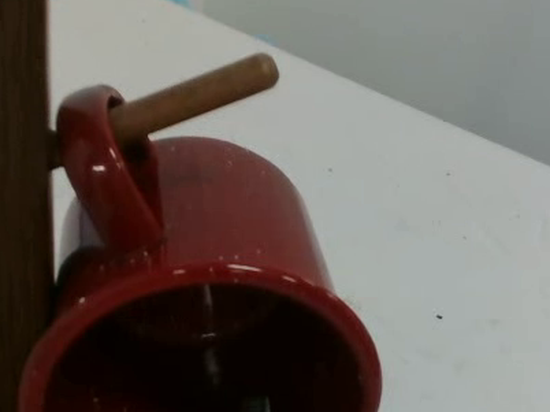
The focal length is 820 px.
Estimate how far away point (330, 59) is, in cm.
102.4
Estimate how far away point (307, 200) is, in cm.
47.8
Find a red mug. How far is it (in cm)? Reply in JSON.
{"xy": [197, 305], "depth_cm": 32.0}
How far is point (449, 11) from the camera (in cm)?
92.8
